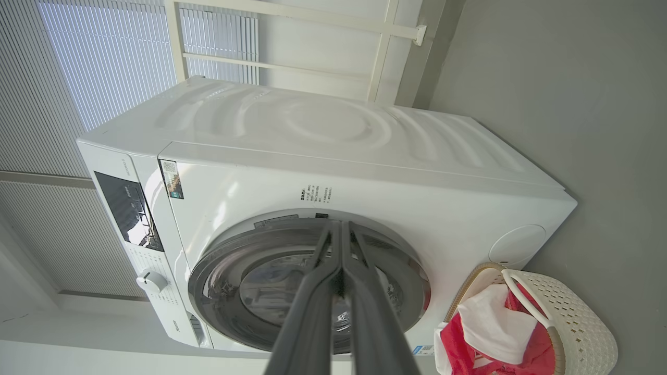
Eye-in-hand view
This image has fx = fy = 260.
camera-to-door at x=234, y=271 distance:
455 mm
point x=338, y=41 depth estimate:
1073 mm
depth reading for point x=149, y=325:
1611 mm
range to point x=127, y=312:
1670 mm
point x=500, y=170 observed depth:
464 mm
farther of point x=175, y=200 and point x=448, y=314:
Point x=448, y=314
point x=424, y=320 depth:
609 mm
